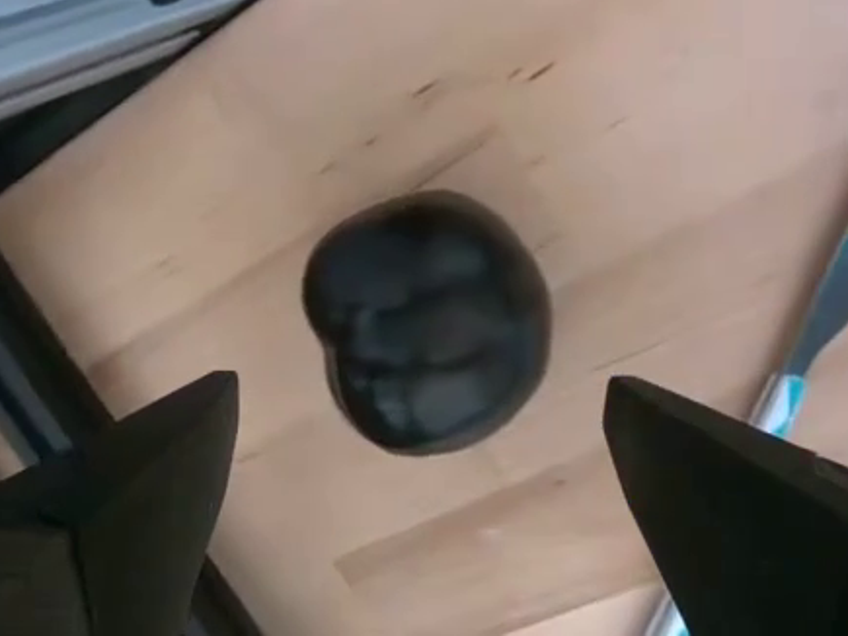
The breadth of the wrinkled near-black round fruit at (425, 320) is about 0.05 metres.
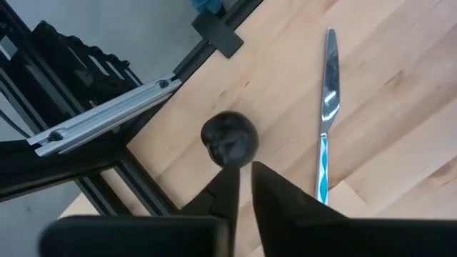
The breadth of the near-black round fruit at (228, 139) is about 0.05 metres.
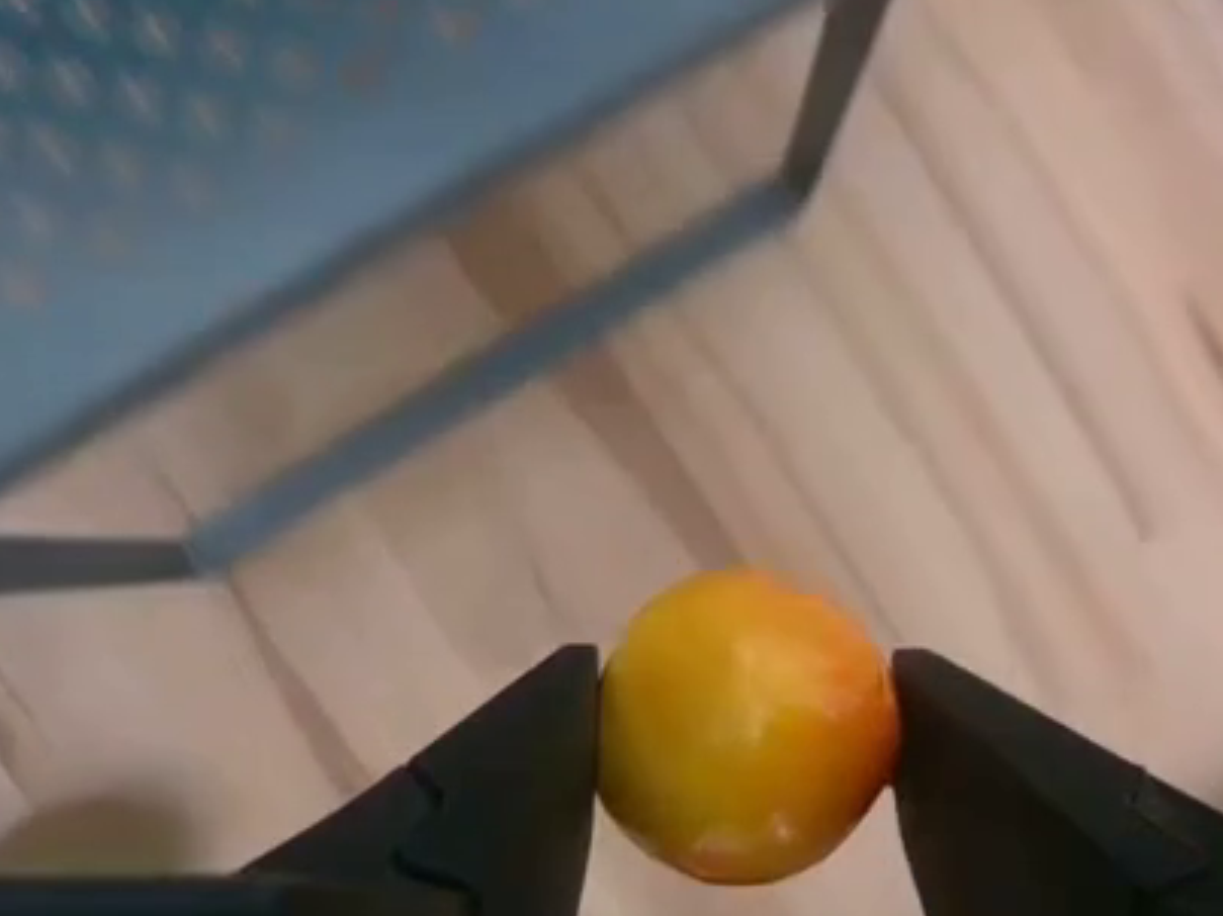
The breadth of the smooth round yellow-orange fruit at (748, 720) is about 0.03 metres.
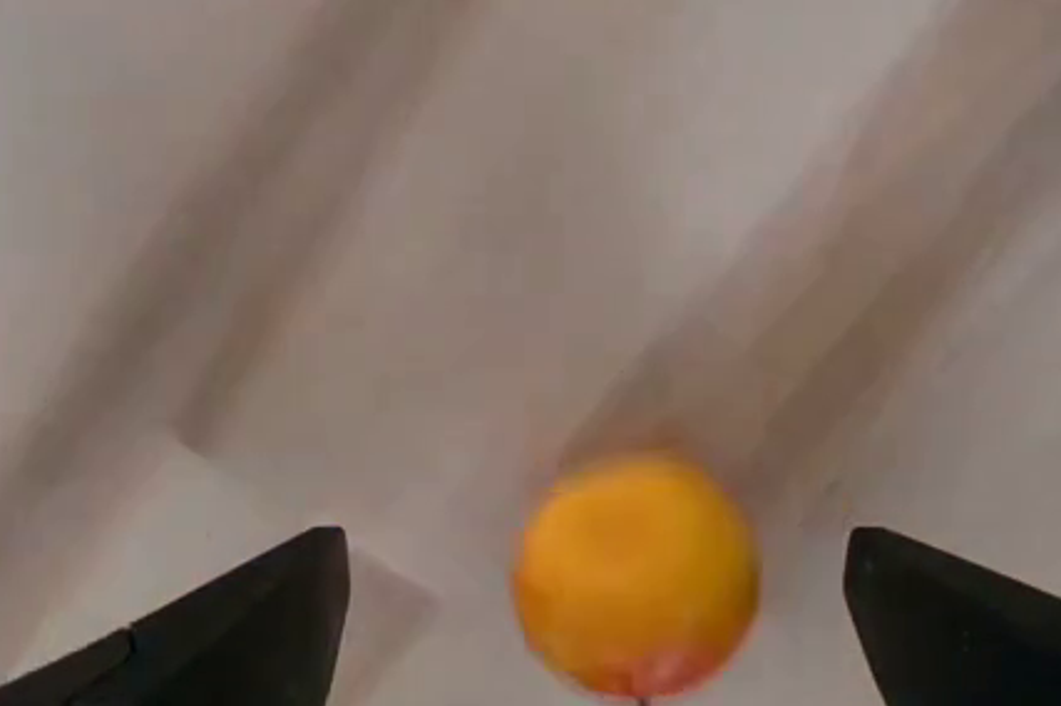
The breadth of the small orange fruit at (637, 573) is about 0.03 metres.
